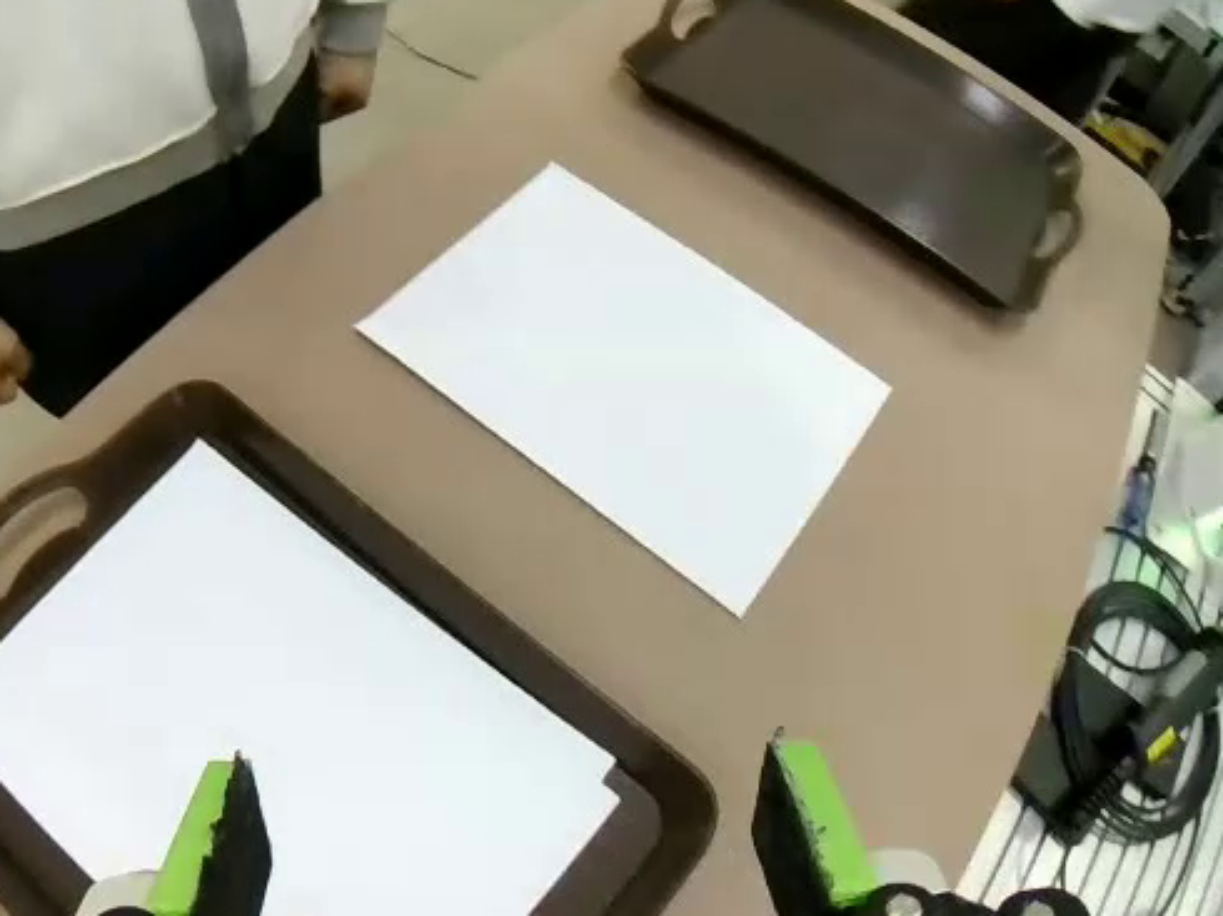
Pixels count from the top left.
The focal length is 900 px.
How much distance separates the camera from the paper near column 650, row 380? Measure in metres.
approximately 0.559 metres

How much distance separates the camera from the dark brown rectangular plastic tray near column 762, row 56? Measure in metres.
approximately 0.726 metres

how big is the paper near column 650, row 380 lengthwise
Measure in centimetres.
approximately 29.2 centimetres

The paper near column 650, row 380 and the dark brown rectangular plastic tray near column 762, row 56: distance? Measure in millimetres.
approximately 395 millimetres

